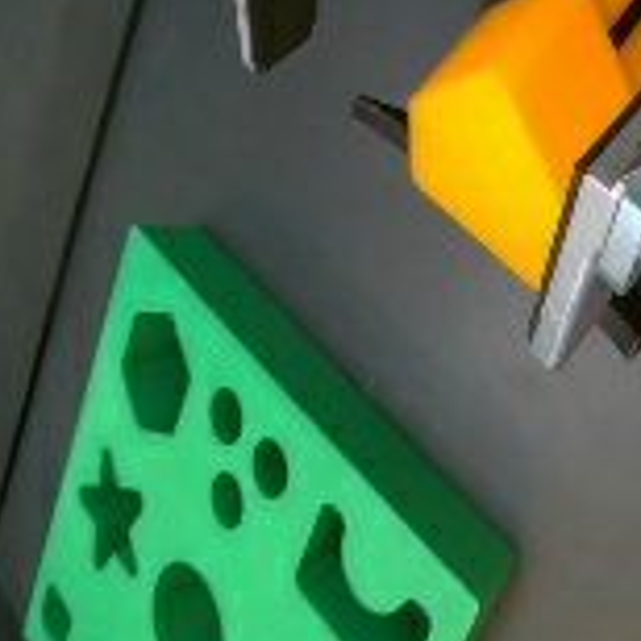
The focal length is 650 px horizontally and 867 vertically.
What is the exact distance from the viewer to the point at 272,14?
0.158 m

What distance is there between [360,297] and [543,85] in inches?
6.59

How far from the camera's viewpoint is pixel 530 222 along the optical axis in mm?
196

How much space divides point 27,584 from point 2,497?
57 millimetres

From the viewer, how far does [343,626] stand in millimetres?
300

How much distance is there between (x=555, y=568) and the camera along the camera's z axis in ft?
0.935

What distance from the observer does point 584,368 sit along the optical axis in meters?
0.273

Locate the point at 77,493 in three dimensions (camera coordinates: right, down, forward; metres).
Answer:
(-0.144, 0.077, 0.398)

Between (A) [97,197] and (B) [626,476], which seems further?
(A) [97,197]

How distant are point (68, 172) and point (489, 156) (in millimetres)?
330

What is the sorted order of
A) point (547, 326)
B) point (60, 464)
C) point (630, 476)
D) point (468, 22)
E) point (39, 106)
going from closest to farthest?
1. point (547, 326)
2. point (630, 476)
3. point (468, 22)
4. point (39, 106)
5. point (60, 464)

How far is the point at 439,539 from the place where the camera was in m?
0.274

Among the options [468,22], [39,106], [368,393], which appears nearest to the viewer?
[468,22]

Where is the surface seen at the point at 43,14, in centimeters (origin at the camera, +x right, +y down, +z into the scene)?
(-16.8, -14.0, 40.1)

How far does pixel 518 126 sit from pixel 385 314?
156 mm

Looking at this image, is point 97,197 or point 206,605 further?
point 97,197

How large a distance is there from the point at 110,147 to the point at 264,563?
239mm

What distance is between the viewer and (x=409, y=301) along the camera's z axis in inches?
12.55

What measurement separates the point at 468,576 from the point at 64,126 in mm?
328

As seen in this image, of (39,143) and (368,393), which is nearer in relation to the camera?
(368,393)

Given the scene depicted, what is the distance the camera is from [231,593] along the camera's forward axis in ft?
1.084

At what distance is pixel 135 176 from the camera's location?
1.397 ft

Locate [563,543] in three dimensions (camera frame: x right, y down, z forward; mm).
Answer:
(108, 74, 282)
